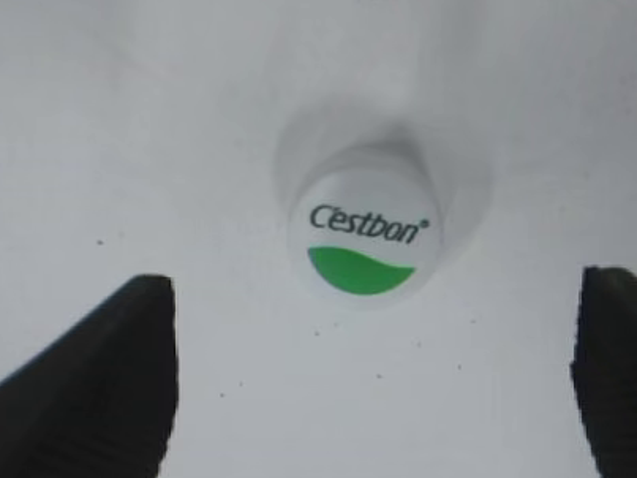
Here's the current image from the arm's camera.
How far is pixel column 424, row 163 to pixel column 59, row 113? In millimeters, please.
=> 73
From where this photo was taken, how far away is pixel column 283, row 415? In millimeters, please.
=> 178
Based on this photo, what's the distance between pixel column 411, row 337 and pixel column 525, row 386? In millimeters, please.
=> 28
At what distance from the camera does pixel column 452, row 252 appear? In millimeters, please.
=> 162
